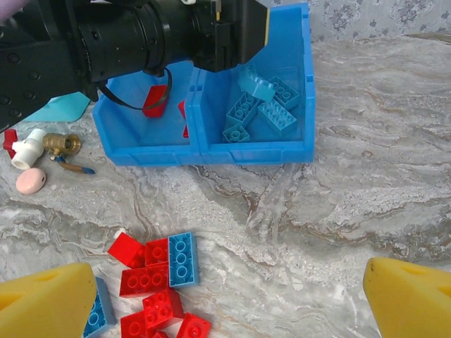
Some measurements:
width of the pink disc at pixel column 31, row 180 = 4.9 centimeters
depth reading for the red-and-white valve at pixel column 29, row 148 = 50.0 centimeters
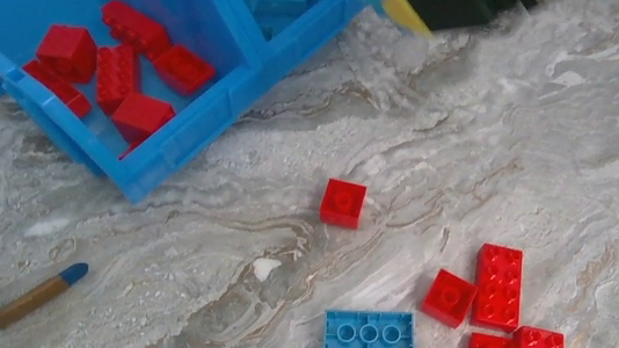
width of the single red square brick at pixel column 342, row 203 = 3.2 centimeters
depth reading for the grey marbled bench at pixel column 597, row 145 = 43.5 centimeters
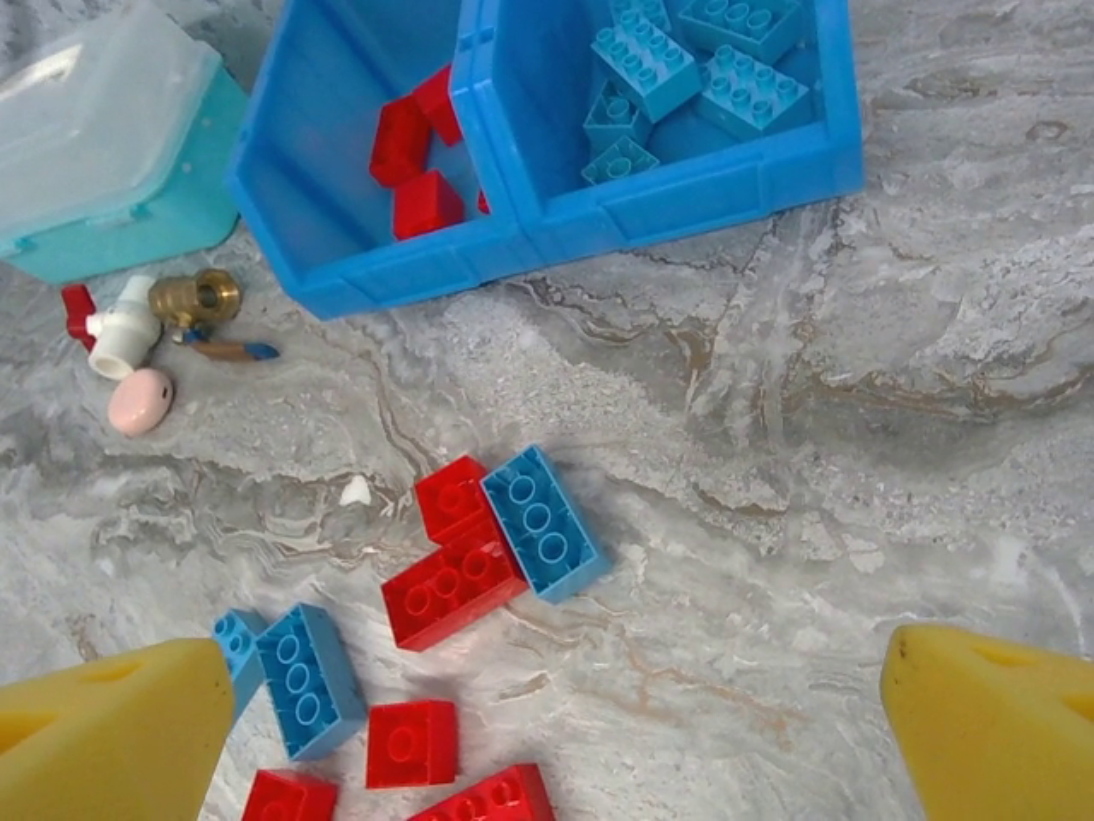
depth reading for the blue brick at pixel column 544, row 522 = 30.1 centimeters
